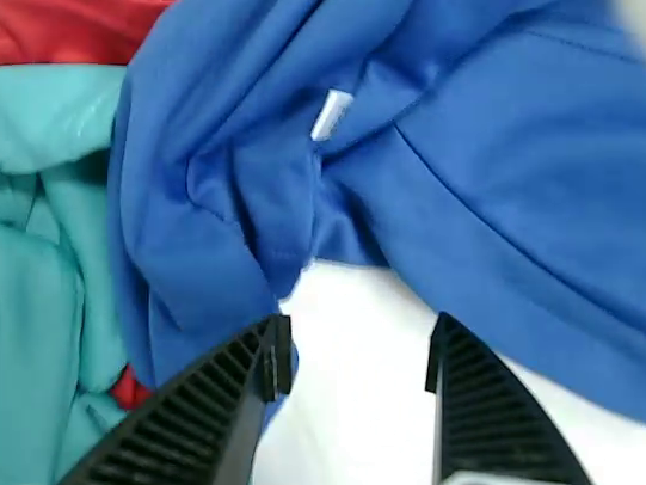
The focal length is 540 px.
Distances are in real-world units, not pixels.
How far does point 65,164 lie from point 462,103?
0.441 feet

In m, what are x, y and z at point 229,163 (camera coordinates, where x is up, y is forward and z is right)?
(0.026, 0.180, -0.031)

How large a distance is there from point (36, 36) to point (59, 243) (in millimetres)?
69

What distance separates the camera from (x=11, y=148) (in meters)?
0.17

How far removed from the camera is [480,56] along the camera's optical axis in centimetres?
18.5

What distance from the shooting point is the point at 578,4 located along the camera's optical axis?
0.18 meters

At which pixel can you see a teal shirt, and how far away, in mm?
(6, 268), 169 mm

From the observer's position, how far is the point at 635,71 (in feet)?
0.59

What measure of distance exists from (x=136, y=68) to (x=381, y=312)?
121mm

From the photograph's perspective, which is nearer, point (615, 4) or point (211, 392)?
point (211, 392)

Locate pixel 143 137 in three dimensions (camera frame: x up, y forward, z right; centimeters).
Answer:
(3.0, 15.5, -5.1)

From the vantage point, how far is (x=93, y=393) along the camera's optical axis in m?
0.19

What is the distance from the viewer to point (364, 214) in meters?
0.20

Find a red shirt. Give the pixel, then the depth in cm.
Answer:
(44, 17), 17.7 cm

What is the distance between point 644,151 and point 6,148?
210mm

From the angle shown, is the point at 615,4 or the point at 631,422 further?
the point at 631,422

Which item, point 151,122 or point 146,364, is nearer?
point 151,122

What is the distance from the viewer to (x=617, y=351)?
0.20m

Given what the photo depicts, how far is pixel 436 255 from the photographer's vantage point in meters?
0.20
